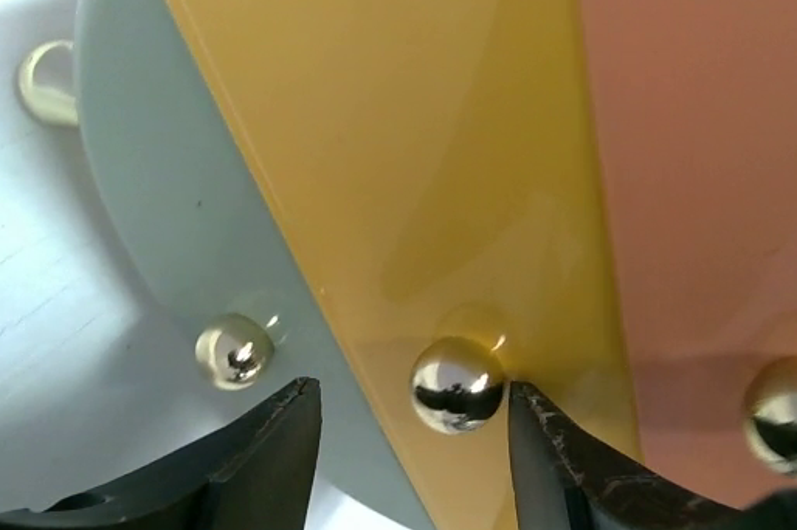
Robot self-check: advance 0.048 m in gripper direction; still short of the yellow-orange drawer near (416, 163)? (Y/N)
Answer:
N
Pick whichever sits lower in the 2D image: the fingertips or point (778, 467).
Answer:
point (778, 467)
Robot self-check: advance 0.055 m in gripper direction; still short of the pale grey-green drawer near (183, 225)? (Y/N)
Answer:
N
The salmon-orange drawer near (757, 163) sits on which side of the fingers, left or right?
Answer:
right
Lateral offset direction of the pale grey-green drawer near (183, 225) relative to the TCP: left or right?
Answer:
left
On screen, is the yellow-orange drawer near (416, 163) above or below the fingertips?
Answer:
above
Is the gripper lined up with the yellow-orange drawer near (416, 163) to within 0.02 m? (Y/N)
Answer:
N
